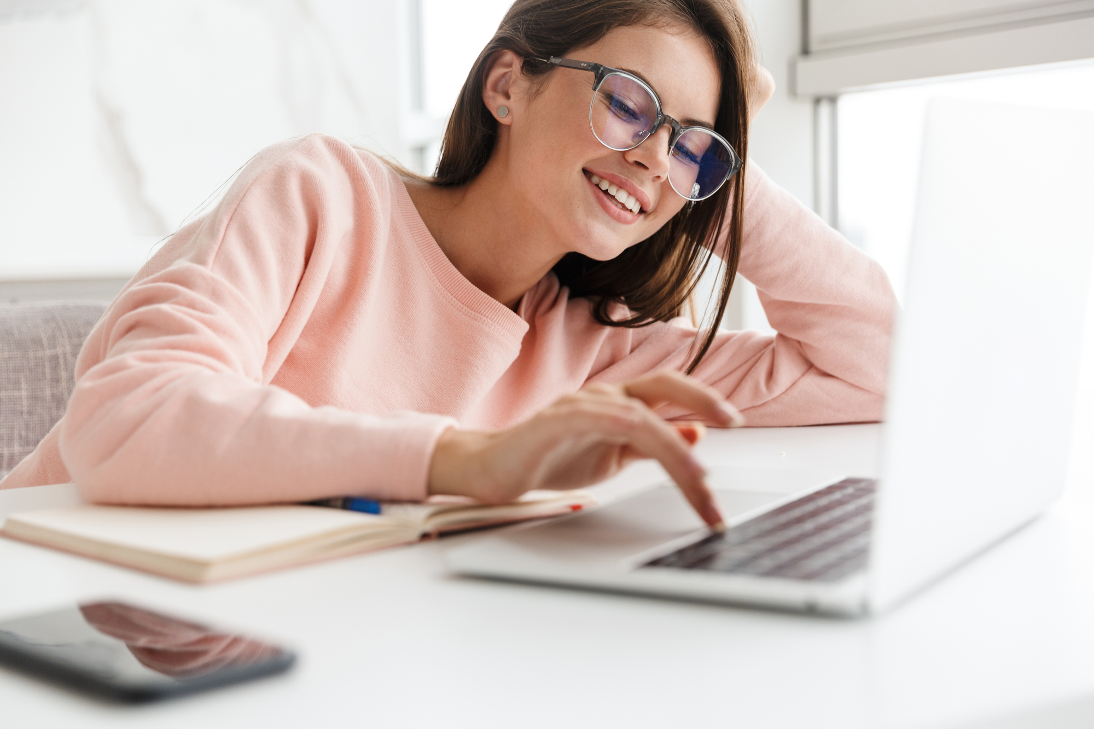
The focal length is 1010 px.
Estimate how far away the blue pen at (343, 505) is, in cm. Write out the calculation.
Edge pixels: (307, 502), (380, 513)
Actual size across the line of sight ≈ 4.9 cm
Apparent size = √((380 − 307)² + (513 − 502)²) = 74 px
Distance = focal length × actual size ÷ apparent size = 1010 × 4.9 ÷ 74 = 66.9 cm
